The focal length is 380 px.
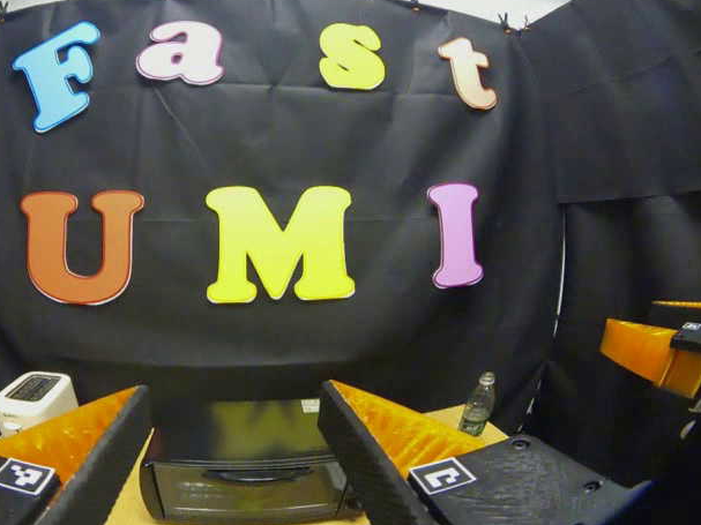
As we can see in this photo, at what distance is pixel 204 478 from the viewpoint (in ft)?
1.167

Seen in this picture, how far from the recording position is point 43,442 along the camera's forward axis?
7.0 centimetres

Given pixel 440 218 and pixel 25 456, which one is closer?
pixel 25 456

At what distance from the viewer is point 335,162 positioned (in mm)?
831

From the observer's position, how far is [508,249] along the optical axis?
0.963 meters

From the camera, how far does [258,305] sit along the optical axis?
29.61 inches

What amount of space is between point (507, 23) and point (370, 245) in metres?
0.971

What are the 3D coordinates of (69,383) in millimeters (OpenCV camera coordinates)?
(-528, 299, 539)

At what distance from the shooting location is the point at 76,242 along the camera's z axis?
0.621 metres

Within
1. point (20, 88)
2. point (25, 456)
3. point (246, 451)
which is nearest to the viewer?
point (25, 456)

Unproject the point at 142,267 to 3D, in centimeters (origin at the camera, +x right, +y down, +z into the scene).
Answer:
(-42.3, 1.7, 67.0)

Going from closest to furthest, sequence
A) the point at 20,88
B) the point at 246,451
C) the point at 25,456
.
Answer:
the point at 25,456 < the point at 246,451 < the point at 20,88

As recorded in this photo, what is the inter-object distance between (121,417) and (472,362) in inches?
39.04

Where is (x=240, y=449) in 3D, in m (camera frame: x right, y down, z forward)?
(-0.120, 0.280, 0.407)

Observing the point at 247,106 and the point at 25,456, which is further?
the point at 247,106

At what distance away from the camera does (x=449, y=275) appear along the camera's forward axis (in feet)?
2.969

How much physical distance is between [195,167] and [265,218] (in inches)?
7.85

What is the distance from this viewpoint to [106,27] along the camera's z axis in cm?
60.1

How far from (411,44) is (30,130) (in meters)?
1.061

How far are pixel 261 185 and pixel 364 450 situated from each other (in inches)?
29.24

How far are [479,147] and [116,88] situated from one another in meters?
0.935

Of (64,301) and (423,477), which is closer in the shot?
(423,477)

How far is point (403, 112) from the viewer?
0.875m
